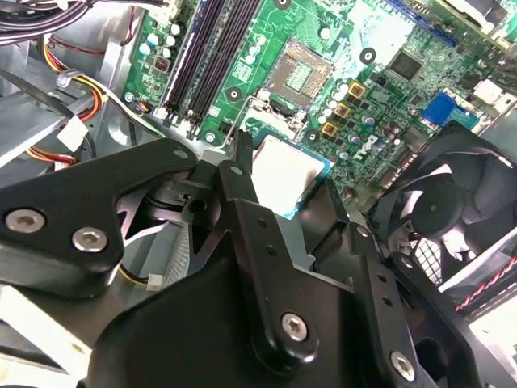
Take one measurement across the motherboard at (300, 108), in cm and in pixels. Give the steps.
Physical size ≈ 26.9 cm
Edges: (149, 108), (510, 108)
Size in pixels = 510 − 149 = 361 px
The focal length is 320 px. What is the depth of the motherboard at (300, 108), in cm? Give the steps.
Depth = focal length × physical size / size in pixels = 320 × 26.9 / 361 = 23.8 cm
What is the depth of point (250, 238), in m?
0.08
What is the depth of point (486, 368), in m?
0.08
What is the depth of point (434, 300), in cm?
10.4
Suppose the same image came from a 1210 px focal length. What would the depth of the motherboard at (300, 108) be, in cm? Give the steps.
Depth = focal length × physical size / size in pixels = 1210 × 26.9 / 361 = 90.2 cm
